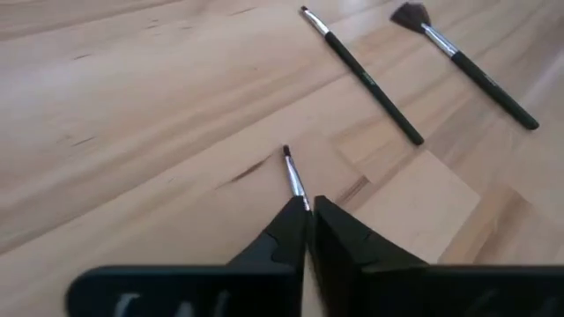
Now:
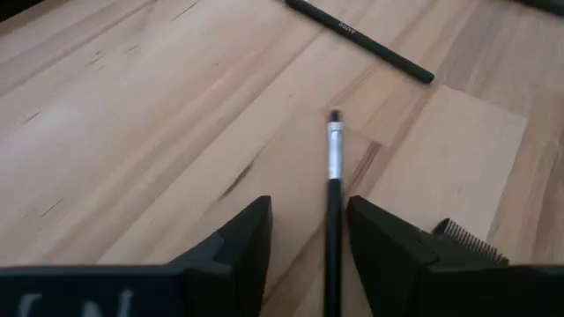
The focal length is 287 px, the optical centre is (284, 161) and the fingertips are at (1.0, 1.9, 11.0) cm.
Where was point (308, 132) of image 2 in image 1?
[315, 152]
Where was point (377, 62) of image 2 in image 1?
[383, 114]
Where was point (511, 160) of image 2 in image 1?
[460, 225]
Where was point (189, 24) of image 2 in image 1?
[241, 25]
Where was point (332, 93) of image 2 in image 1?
[342, 127]
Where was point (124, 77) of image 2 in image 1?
[173, 51]
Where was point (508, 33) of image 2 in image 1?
[486, 128]
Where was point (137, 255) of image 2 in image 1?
[149, 205]
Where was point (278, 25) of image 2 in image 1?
[314, 55]
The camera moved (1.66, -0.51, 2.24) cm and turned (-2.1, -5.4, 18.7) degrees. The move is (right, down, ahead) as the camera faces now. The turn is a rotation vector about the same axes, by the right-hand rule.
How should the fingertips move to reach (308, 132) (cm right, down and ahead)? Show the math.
Match in image 1: (315, 152)
Lens distortion: small
Corrected for the turn = (315, 152) rotated by (2.1, 5.4, -18.7) degrees = (336, 127)
Disparity in x = 336 - 308 = 28 px
Pixels from centre = 336 - 284 = 52 px
Depth = (focal length * move right - pixels from centre * move ahead) / disparity = (287 * 1.66 - 52 * 2.24) / 28 = (476.42 - 116.48) / 28 = 359.94 / 28 = 12.9 cm
Right of the camera = (x - centre x) * depth / focal length = (308 - 284) * 12.9 / 287 = 1.1 cm
Down from the camera = (y - centre y) * depth / focal length = (132 - 161) * 12.9 / 287 = -1.3 cm
Offset = (right, down, depth) - fingertips = (1.1, -1.3, 12.9) - (1.0, 1.9, 11.0) = (0.1, -3.2, 1.9) cm
Between the fingers? no
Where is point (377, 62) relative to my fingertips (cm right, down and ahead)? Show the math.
Match in image 1: (383, 114)
Lens distortion: small
Corrected for the turn = (383, 114) rotated by (2.1, 5.4, -18.7) degrees = (392, 66)
Disparity in x = 392 - 377 = 15 px
Pixels from centre = 392 - 284 = 108 px
Depth = (focal length * move right - pixels from centre * move ahead) / disparity = (287 * 1.66 - 108 * 2.24) / 15 = (476.42 - 241.92) / 15 = 234.5 / 15 = 15.6 cm
Right of the camera = (x - centre x) * depth / focal length = (377 - 284) * 15.6 / 287 = 5.1 cm
Down from the camera = (y - centre y) * depth / focal length = (62 - 161) * 15.6 / 287 = -5.4 cm
Offset = (right, down, depth) - fingertips = (5.1, -5.4, 15.6) - (1.0, 1.9, 11.0) = (4.1, -7.3, 4.6) cm
Between the fingers? no
